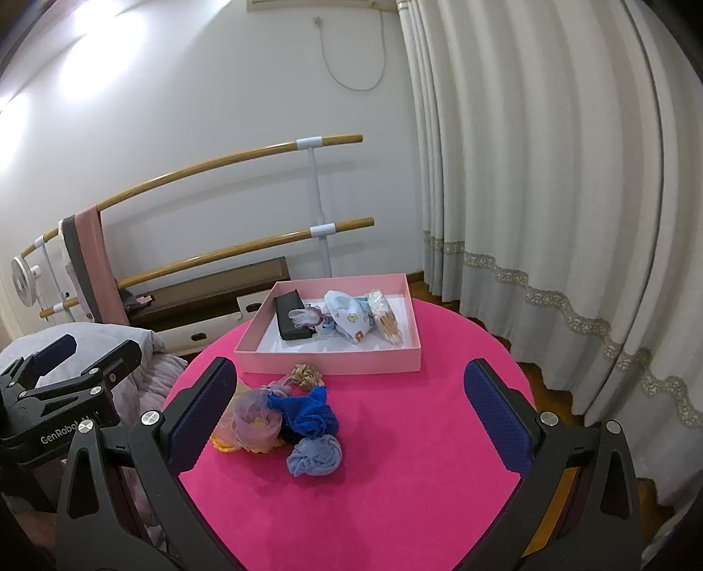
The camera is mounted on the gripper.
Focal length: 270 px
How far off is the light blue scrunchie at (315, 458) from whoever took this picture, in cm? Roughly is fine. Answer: Approx. 25 centimetres
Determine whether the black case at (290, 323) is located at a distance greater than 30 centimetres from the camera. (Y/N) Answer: Y
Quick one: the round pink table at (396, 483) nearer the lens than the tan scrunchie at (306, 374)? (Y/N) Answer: Y
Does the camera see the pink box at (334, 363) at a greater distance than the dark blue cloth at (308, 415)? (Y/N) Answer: Y
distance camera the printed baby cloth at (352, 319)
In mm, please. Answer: Approx. 434 millimetres
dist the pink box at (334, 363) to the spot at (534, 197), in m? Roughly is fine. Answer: Approx. 1.03 metres
